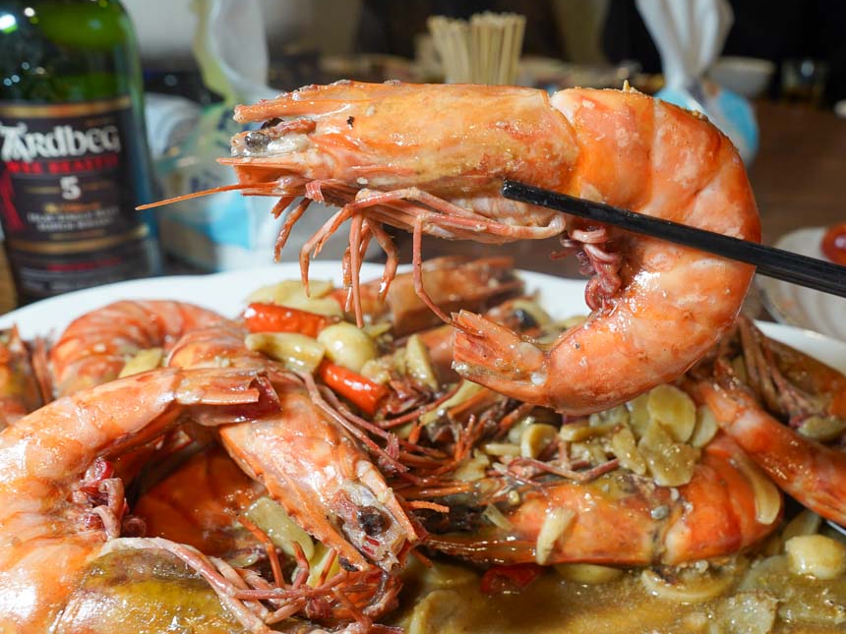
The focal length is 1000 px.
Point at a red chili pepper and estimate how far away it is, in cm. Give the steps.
Pixel: (283, 318)
Edge pixels: (244, 315), (335, 322)
Apparent span = √((335 − 244)² + (322 − 315)²) = 91 px
Real span ≈ 3.7 cm
Depth = focal length × real span / apparent span = 1000 × 3.7 / 91 = 40.7 cm
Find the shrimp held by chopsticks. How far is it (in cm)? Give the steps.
Pixel: (463, 199)
Edge pixels: (237, 115), (744, 291)
Apparent span = √((744 − 237)² + (291 − 115)²) = 537 px
Real span ≈ 17.1 cm
Depth = focal length × real span / apparent span = 1000 × 17.1 / 537 = 31.8 cm
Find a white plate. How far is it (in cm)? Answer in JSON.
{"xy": [837, 308], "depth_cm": 52.2}
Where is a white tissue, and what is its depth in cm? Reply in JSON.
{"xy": [694, 47], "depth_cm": 63.7}
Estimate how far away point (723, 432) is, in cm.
39.5
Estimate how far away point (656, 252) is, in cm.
33.1
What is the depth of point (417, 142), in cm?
30.8
